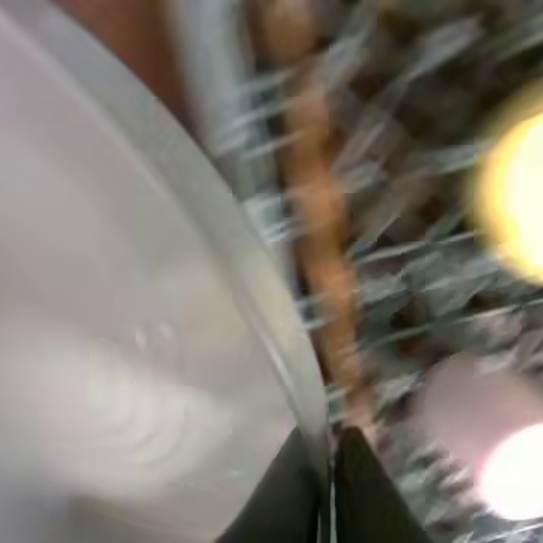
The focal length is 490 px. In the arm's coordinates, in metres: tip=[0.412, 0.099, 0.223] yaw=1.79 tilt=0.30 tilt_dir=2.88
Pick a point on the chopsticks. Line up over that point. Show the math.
Chopsticks: pixel (315, 258)
Spot straight below the gripper: (276, 269)
Gap right in the picture ≈ 0.024 m
Gap up in the picture ≈ 0.007 m
Picture right, in the arm's axes = (cos(yaw), sin(yaw)) = (cos(1.79), sin(1.79)) = (-0.217, 0.976)
Picture up, in the arm's axes = (-sin(yaw), cos(yaw)) = (-0.976, -0.217)
Move = gap right × picture right + gap up × picture up = 0.024 × (-0.217, 0.976) + 0.007 × (-0.976, -0.217) = (-0.012, 0.022) m
New position = tip + move = (0.412, 0.099) + (-0.012, 0.022) = (0.400, 0.121) m
Distance to move = √((-0.012)² + 0.022²) = 0.025 m
Lined up to begin with (within 0.02 m)? 0.025 ≥ 0.02, so no
